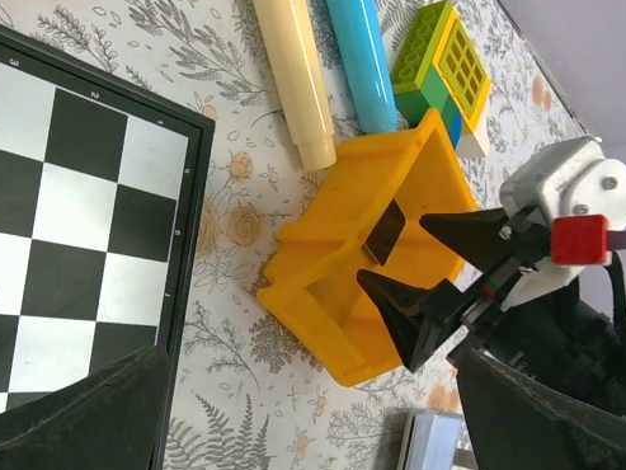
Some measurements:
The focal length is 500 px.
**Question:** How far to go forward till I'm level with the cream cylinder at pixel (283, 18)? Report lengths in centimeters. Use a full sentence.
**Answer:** The approach-axis offset between the TCP and the cream cylinder at pixel (283, 18) is 25 cm.

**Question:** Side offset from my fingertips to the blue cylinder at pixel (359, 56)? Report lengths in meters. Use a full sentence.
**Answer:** The left-right offset of the blue cylinder at pixel (359, 56) with respect to the end effector is 0.03 m right.

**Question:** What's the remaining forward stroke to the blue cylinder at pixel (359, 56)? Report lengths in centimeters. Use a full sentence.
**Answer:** The gripper's remaining advance to be level with the blue cylinder at pixel (359, 56) is 30 cm.

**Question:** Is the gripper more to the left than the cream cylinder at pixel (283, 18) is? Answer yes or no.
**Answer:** No.

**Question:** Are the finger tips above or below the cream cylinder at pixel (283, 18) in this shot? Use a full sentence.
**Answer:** In the shot, the finger tips are below the cream cylinder at pixel (283, 18).

